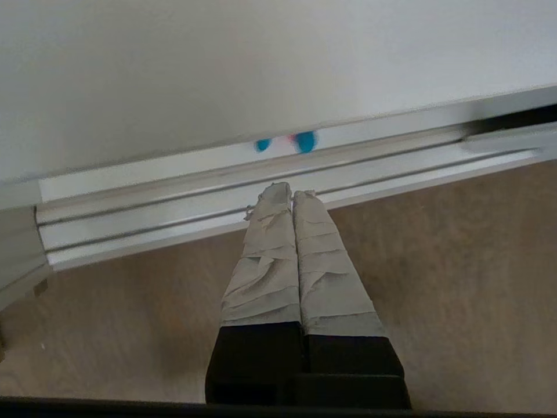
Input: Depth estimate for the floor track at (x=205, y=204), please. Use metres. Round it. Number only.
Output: 0.59
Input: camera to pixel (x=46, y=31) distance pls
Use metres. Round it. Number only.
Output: 0.13
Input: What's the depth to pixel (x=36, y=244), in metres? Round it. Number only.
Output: 0.49
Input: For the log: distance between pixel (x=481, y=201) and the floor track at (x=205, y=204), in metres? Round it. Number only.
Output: 0.60
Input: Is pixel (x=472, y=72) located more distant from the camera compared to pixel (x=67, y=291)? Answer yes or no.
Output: no
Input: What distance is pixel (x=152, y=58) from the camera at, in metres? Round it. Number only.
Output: 0.15
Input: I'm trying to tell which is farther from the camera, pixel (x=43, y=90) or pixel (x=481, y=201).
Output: pixel (x=481, y=201)
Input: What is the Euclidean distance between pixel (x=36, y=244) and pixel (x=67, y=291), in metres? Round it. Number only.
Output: 0.12
